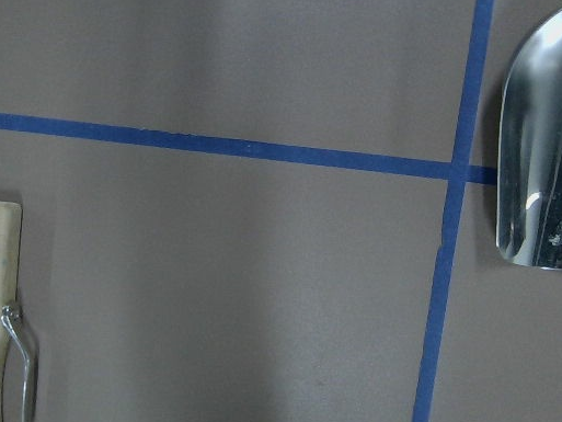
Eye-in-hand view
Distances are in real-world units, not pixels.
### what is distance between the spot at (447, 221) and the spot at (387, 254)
3.9 centimeters

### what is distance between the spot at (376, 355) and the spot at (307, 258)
7.1 centimeters

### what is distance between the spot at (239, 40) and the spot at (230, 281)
14.2 centimeters

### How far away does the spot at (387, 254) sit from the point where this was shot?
29.9 centimeters

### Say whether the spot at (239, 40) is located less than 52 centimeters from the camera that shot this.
Yes

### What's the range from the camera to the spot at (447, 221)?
29.5 centimeters

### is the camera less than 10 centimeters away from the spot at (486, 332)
No

